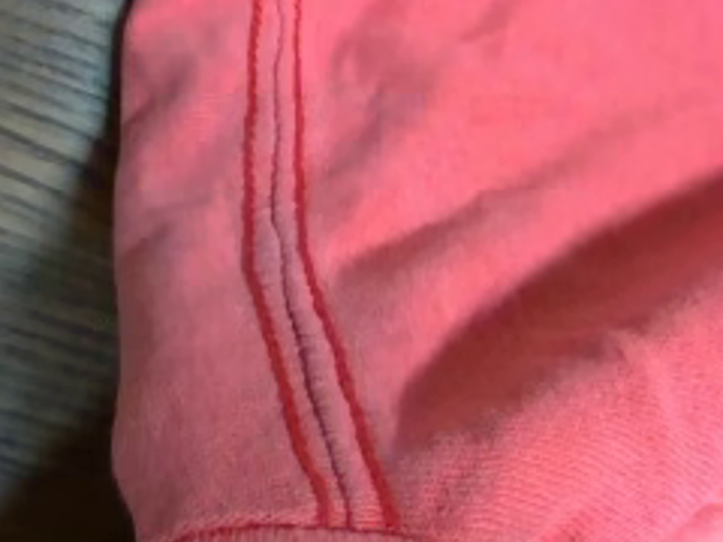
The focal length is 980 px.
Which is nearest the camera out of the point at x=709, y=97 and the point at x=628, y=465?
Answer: point at x=628, y=465
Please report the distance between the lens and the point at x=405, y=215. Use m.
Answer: 0.172
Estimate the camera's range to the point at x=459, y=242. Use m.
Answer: 0.175
